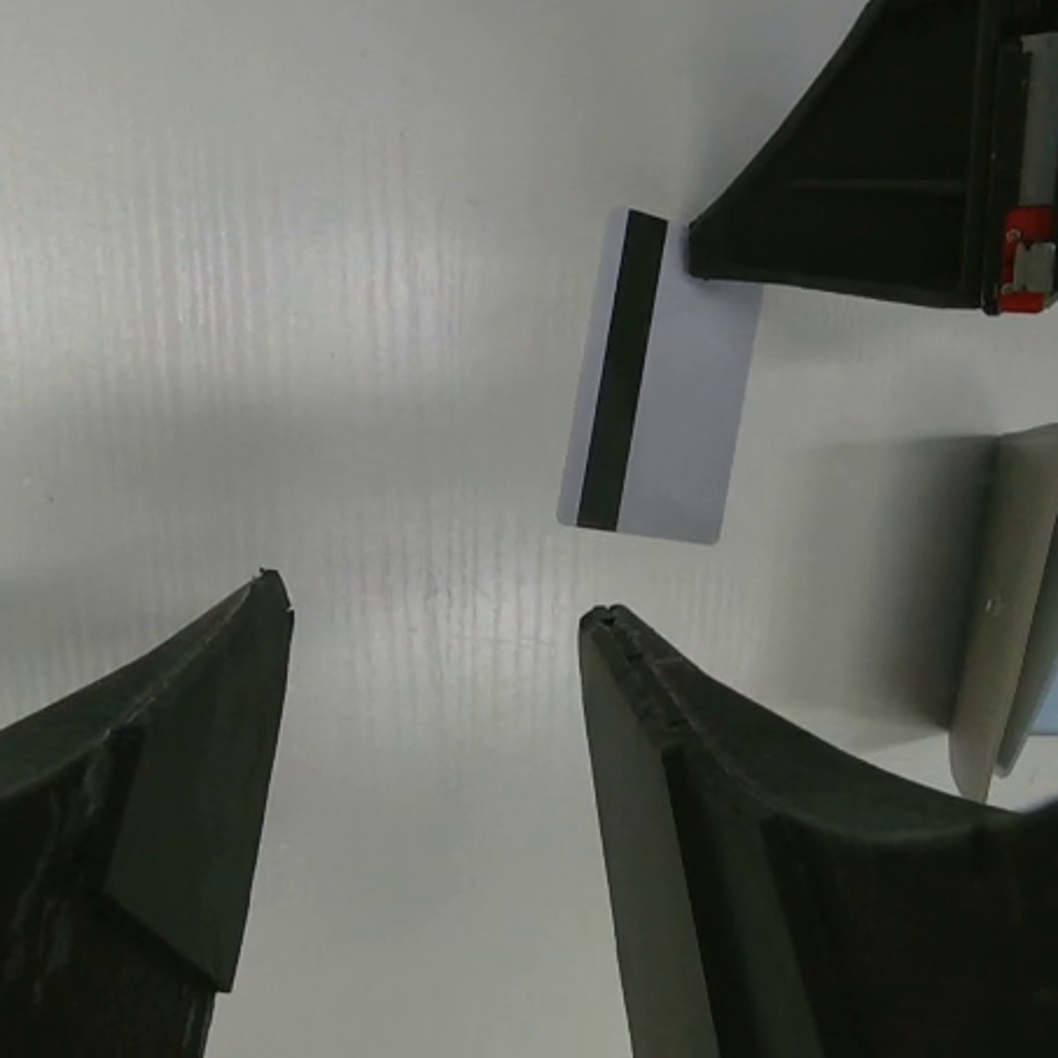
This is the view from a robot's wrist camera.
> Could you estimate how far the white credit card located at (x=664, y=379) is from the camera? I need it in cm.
about 25.3 cm
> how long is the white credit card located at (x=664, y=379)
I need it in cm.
about 7.4 cm
